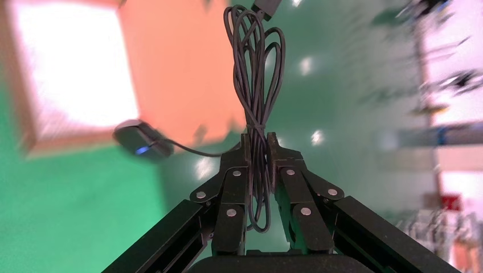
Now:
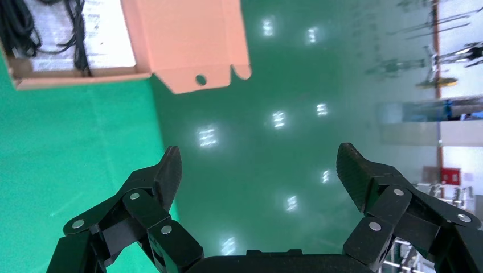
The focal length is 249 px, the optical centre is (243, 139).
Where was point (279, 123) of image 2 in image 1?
hidden
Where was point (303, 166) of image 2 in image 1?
hidden
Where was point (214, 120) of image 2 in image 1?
hidden
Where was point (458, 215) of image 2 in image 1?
on the gripper
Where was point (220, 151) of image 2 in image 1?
hidden
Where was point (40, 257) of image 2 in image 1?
out of view
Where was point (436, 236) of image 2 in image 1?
on the gripper
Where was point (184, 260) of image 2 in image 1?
on the gripper
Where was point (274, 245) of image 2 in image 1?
out of view
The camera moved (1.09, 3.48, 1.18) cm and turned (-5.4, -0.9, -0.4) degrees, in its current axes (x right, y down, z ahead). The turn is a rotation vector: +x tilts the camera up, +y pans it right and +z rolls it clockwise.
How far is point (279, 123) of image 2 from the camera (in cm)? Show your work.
In image 1: hidden, so can't triangulate
Depth by eye: about 77.3 cm
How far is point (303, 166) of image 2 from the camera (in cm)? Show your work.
In image 1: hidden, so can't triangulate
Depth by eye: about 86.5 cm
